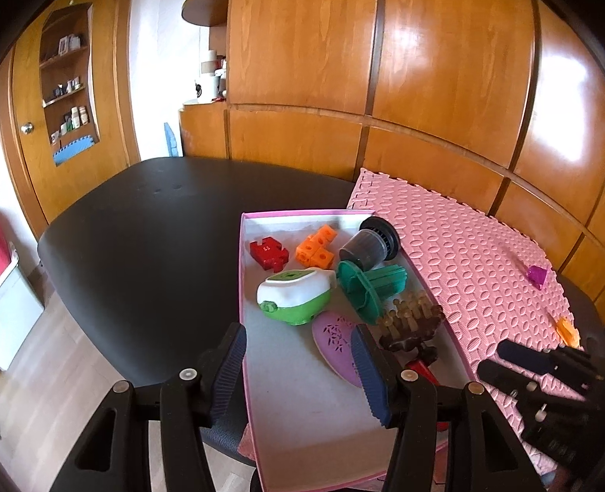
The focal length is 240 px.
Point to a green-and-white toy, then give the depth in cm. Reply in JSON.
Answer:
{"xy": [296, 297], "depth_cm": 18.1}

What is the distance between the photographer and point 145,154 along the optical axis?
4.715 feet

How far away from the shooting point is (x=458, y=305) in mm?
253

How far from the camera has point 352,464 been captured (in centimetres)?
11.7

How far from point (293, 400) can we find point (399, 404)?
0.125 meters

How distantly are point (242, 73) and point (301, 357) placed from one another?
0.656 meters

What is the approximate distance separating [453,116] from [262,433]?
627 mm

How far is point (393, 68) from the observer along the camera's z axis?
38.8cm

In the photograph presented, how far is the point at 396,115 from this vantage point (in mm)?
454

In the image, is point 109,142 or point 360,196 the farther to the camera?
point 109,142

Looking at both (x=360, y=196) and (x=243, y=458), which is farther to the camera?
(x=360, y=196)

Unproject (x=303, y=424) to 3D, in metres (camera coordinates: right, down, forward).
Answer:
(0.001, 0.134, 0.143)

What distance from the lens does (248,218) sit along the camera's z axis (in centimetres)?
30.0

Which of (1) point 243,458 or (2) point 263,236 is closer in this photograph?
(1) point 243,458

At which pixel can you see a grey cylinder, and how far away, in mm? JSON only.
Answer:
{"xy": [371, 243], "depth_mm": 249}

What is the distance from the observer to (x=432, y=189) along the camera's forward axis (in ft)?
1.710

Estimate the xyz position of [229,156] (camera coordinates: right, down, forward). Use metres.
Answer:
(-0.220, -0.278, 0.672)

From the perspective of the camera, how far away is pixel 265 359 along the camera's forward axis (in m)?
0.183

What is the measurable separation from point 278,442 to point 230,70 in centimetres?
74.7

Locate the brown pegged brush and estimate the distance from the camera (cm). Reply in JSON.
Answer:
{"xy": [410, 324], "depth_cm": 16.8}

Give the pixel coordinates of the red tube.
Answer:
(424, 369)
